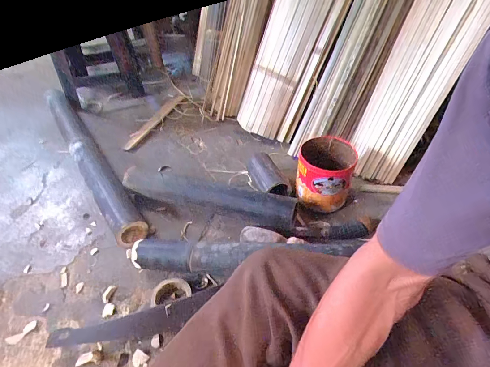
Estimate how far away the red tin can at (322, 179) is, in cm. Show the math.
Opposite edges: (326, 135), (326, 213)
Physical span ≈ 21.4 cm
Span in pixels = 213 - 135 = 78 px
Focal length ≈ 280 px
Depth = focal length * physical span / span in pixels = 280 * 21.4 / 78 = 76.8 cm
